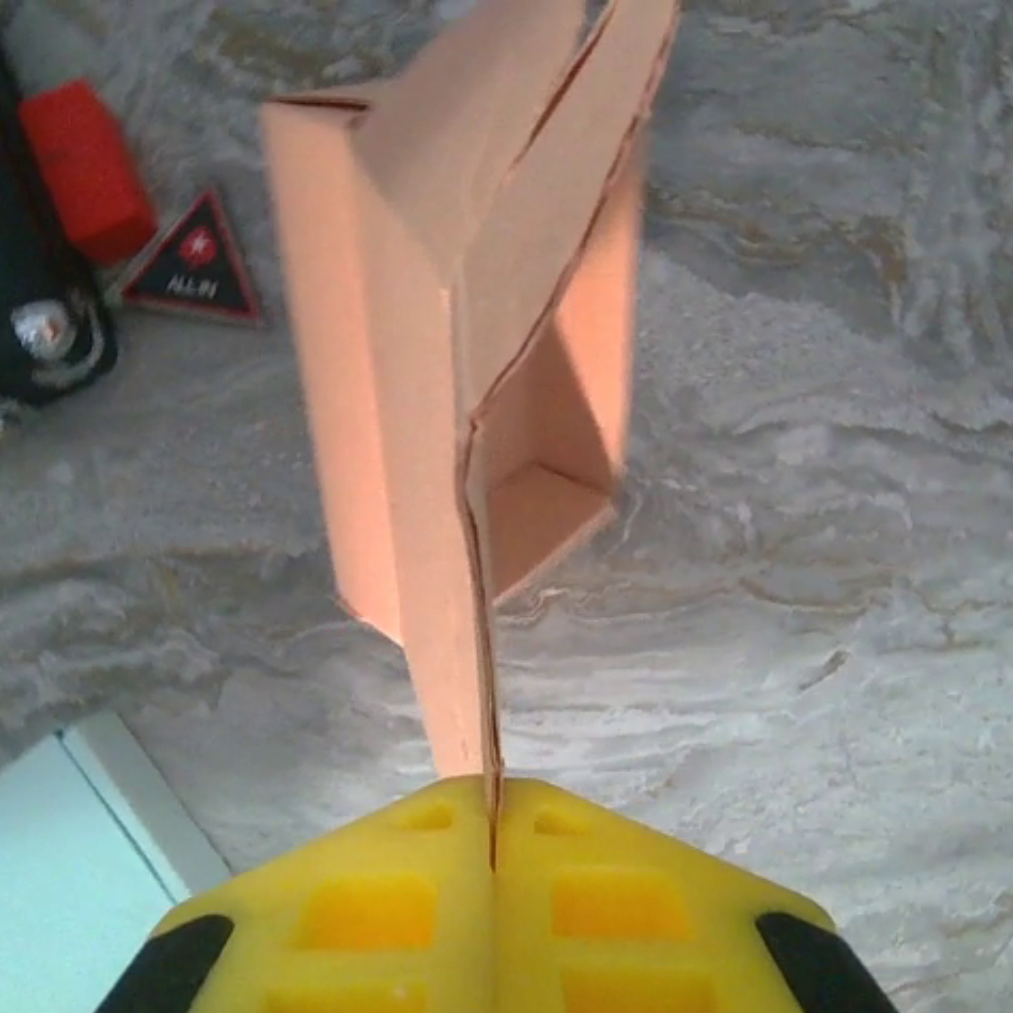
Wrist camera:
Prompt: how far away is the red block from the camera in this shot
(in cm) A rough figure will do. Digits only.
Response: 32

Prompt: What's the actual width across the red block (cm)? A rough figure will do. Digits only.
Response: 4

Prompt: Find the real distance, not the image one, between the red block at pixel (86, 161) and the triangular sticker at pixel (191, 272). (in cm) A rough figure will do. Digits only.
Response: 6

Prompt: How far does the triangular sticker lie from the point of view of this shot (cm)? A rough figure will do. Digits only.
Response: 34

